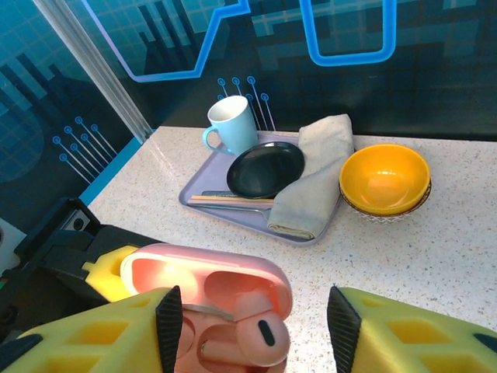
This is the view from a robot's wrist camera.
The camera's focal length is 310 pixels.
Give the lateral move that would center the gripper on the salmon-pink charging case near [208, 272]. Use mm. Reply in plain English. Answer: My estimate is 16 mm to the left.
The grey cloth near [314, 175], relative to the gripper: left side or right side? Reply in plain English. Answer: Right, that's it.
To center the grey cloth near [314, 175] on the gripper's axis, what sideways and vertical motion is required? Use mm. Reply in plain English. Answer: The alignment correction needed for the grey cloth near [314, 175] in the gripper's frame is 101 mm to the right and 122 mm down.
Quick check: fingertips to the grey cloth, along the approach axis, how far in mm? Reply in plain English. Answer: Something like 379 mm.
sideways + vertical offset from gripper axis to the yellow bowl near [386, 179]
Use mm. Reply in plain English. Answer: Shift 195 mm to the right and 108 mm down.
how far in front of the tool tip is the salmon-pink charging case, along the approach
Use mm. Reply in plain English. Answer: 16 mm in the pointing direction.
